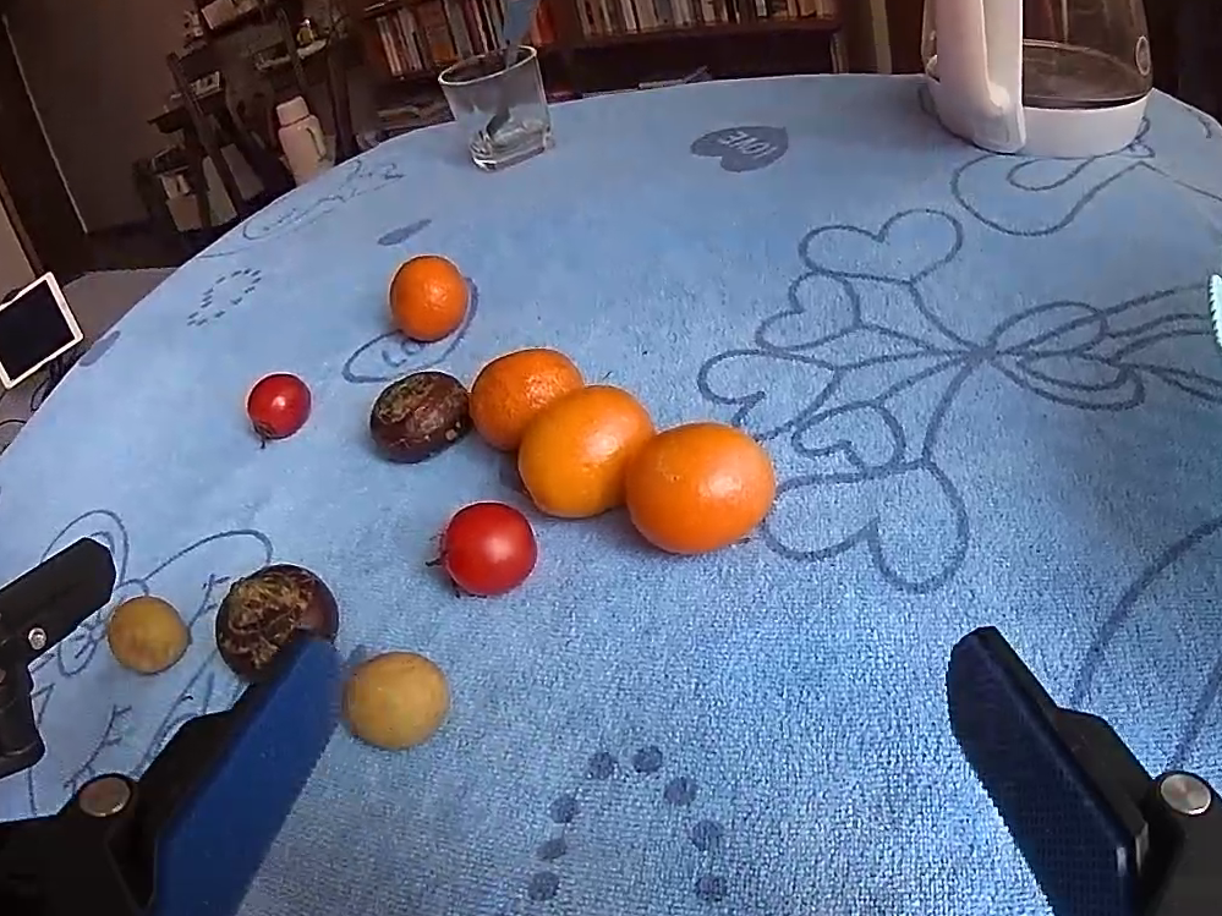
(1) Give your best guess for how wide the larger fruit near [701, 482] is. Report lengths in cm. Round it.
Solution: 4 cm, roughly.
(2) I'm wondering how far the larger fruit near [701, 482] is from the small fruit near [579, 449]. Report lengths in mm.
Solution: Around 41 mm.
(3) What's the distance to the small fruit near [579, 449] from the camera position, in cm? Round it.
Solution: Depth: 22 cm.
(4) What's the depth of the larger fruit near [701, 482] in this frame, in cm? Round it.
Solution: Its depth is about 20 cm.
